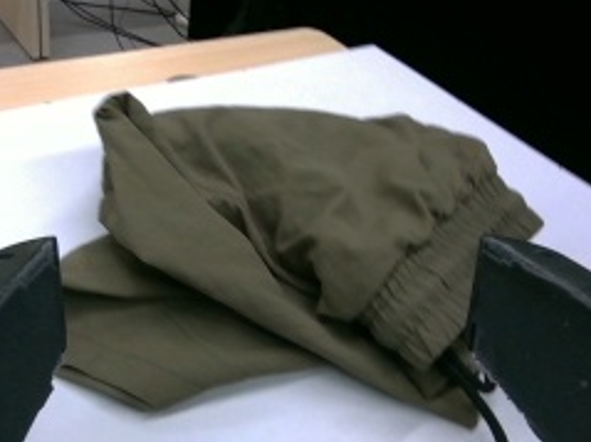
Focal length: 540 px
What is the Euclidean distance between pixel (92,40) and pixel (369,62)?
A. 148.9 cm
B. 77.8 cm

A

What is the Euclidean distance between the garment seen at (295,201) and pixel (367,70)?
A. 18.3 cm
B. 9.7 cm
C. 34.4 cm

C

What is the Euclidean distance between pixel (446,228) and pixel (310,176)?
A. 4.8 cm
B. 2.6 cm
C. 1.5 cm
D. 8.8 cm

D

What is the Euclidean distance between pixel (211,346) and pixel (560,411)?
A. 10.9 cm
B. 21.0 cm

B

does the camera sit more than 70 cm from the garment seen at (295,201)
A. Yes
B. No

B

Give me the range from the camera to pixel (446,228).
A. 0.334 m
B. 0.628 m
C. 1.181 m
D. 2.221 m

A

